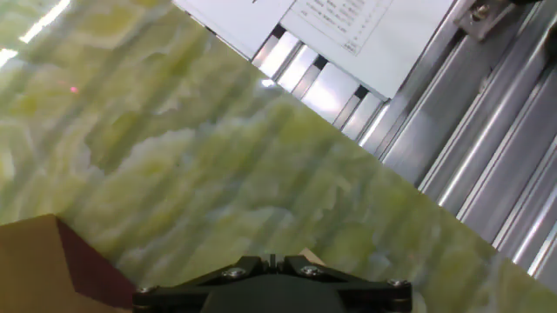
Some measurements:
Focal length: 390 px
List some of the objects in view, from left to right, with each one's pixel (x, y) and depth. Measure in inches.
- brown cardboard box: [45, 267]; 8.6 in
- small beige object: [307, 253]; 11.8 in
- white printed paper: [379, 43]; 12.5 in

